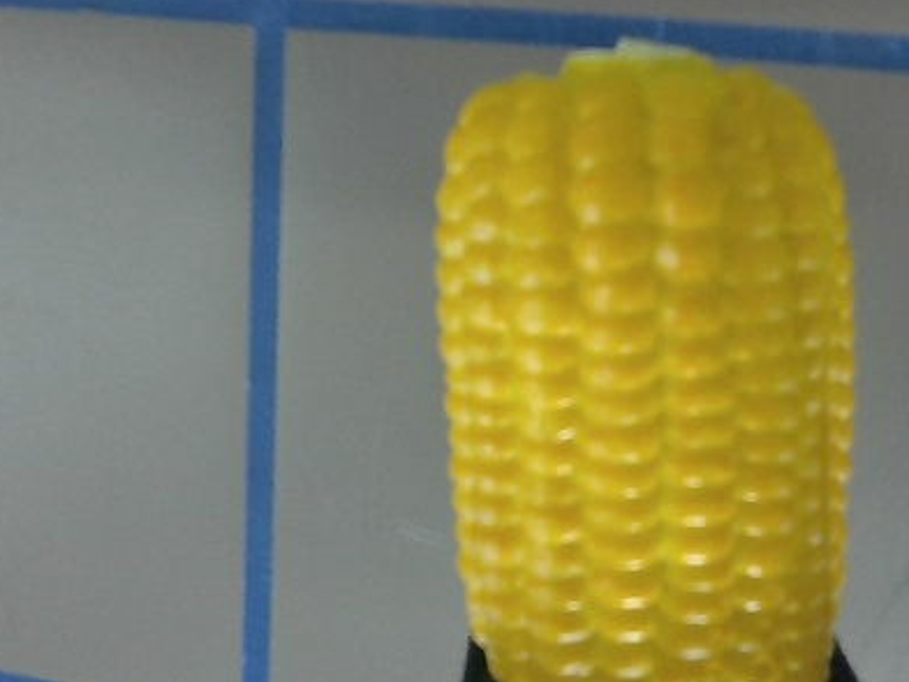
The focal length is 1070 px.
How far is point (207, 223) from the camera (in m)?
0.317
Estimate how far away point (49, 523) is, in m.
0.343
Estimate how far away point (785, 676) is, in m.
0.127
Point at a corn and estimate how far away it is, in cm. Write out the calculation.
Position in the image: (646, 334)
Edge pixels: (452, 451), (850, 451)
Size in pixels = 850 − 452 = 398 px
Real size ≈ 4.7 cm
Depth = focal length × real size / size in pixels = 1070 × 4.7 / 398 = 12.6 cm
